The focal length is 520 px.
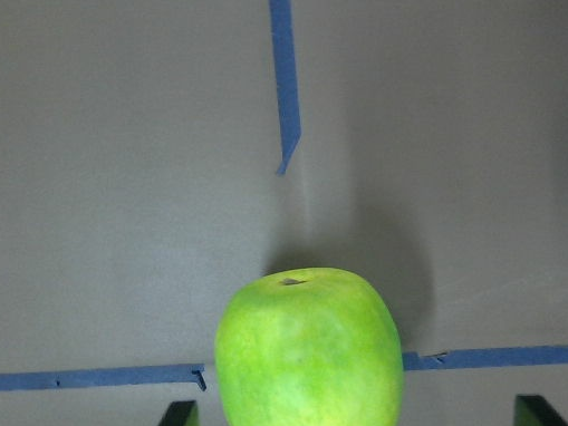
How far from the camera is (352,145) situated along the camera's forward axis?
0.799ft

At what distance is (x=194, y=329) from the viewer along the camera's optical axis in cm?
26.8

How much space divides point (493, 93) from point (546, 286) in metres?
0.096

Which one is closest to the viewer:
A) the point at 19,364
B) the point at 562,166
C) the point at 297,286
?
the point at 297,286

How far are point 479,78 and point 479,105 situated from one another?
0.039 ft

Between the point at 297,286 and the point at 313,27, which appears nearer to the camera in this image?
the point at 297,286

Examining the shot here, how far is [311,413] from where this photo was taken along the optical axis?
19.9 cm

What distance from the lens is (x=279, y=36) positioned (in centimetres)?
24.1

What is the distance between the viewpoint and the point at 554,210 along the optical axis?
0.773ft

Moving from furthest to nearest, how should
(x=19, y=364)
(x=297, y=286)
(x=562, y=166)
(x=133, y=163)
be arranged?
(x=19, y=364) → (x=133, y=163) → (x=562, y=166) → (x=297, y=286)

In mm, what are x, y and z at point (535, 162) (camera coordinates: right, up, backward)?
(117, 24, -234)

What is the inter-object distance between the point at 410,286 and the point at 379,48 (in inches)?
4.49

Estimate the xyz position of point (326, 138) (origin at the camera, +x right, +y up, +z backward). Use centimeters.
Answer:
(2.0, 3.5, -24.5)

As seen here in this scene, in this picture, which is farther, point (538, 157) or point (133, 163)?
point (133, 163)

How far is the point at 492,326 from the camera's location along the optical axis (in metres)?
0.247

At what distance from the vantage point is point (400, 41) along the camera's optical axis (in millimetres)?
234

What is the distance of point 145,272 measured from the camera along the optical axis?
26.7cm

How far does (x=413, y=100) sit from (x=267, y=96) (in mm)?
69

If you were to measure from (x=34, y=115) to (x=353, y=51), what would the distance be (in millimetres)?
159

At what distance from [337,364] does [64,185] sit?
0.537 feet

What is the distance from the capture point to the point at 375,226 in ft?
0.813

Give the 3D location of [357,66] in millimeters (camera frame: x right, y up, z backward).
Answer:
(34, 68, -238)

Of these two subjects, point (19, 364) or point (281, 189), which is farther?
point (19, 364)
